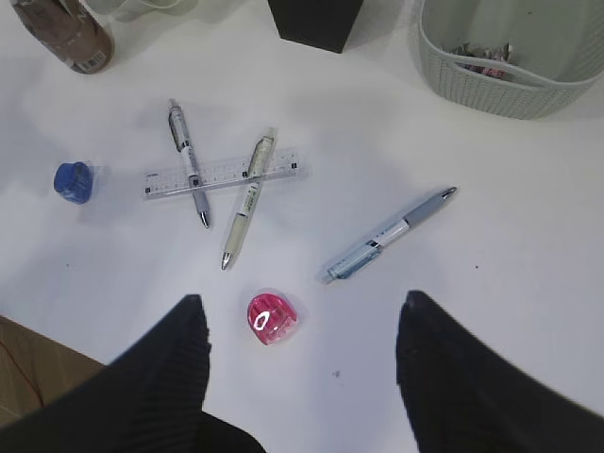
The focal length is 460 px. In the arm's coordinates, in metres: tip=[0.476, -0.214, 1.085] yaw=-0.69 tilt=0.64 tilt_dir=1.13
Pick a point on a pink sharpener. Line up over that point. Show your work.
Pink sharpener: pixel (275, 319)
Spot straight below the gripper: (355, 298)
Error right in the picture ≈ -0.068 m
Error up in the picture ≈ -0.018 m
Picture right, in the arm's axes = (cos(yaw), sin(yaw)) = (cos(-0.69), sin(-0.69)) = (0.771, -0.637)
Picture up, in the arm's axes = (-sin(yaw), cos(yaw)) = (0.637, 0.771)
Move = error right × picture right + error up × picture up = -0.068 × (0.771, -0.637) + (-0.018) × (0.637, 0.771) = (-0.064, 0.029) m
Target = tip + move = (0.476, -0.214) + (-0.064, 0.029) = (0.412, -0.185) m
Length of the move = √((-0.064)² + 0.029²) = 0.070 m
Lined up already (within 0.02 m)? 0.070 ≥ 0.02, so no
